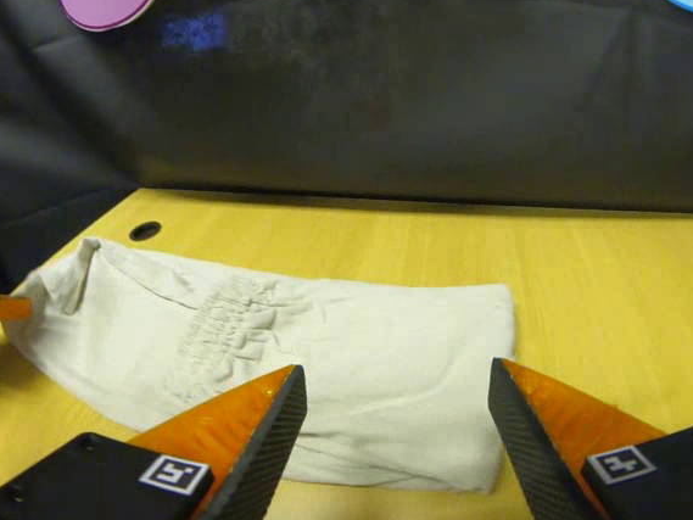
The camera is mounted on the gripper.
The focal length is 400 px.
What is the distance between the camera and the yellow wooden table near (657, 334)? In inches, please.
around 11.8 inches

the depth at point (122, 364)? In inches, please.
around 13.5 inches

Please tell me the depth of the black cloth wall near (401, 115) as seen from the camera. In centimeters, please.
around 43.5 centimeters

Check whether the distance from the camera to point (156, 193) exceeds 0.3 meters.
yes

